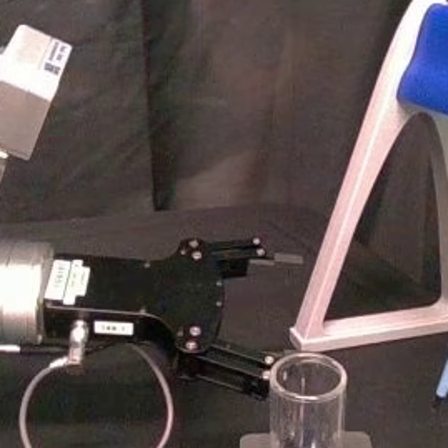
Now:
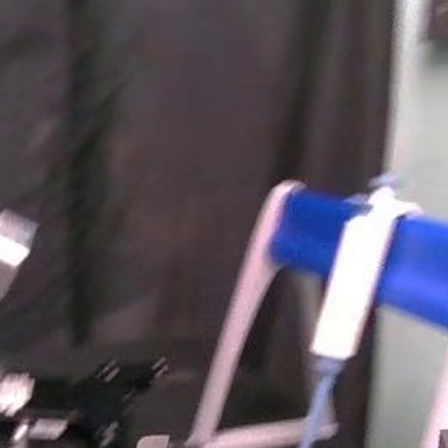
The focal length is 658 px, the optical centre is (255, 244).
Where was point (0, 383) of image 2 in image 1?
[46, 271]
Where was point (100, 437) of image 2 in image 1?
[182, 340]
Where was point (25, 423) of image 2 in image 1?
[81, 325]
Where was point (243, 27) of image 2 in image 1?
out of view
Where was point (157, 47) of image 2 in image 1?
out of view
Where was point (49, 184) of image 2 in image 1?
[118, 17]
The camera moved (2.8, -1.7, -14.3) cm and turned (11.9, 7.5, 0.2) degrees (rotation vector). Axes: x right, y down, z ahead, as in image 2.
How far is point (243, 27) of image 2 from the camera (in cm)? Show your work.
Same point in image 1: out of view, so can't triangulate
Depth ~ 94.2 cm
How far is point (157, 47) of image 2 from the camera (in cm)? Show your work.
Same point in image 1: out of view, so can't triangulate
Depth ~ 90.1 cm
